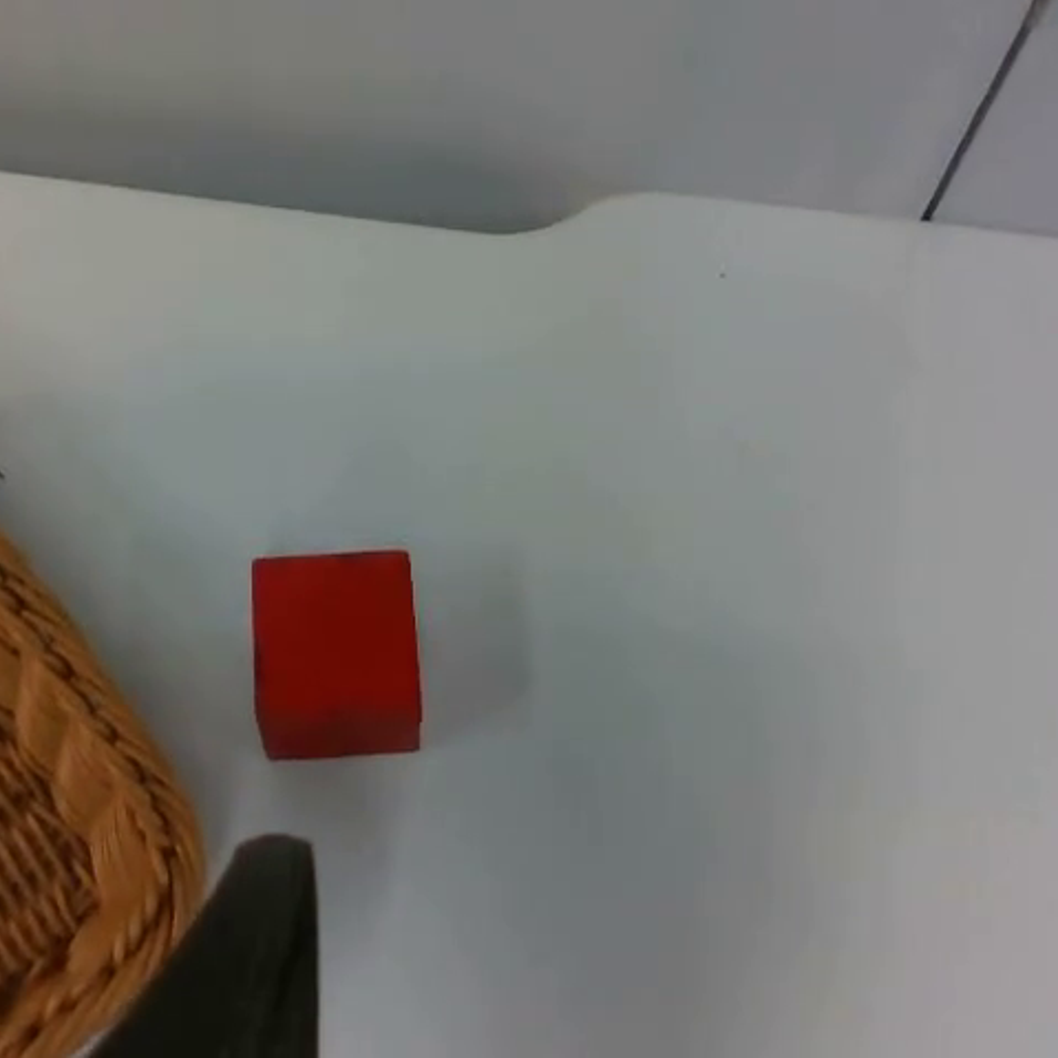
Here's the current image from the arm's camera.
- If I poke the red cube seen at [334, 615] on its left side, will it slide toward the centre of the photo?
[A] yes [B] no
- A
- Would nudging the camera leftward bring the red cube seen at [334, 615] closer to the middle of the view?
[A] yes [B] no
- A
